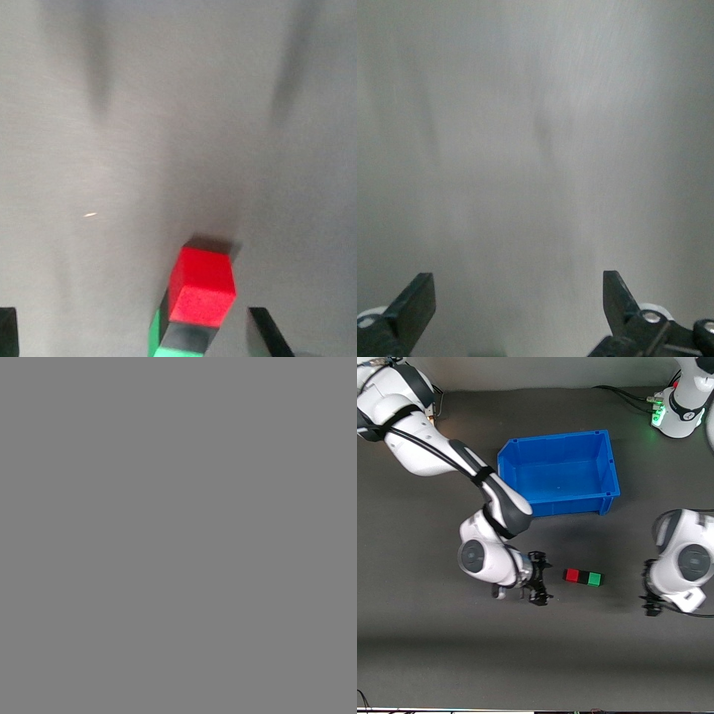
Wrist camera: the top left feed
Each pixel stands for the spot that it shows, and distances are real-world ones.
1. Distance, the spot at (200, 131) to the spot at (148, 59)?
~48 millimetres.
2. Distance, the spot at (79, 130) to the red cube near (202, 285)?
~113 millimetres.
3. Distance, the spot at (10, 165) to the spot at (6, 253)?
~72 millimetres.
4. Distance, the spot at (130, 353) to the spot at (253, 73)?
~249 millimetres.
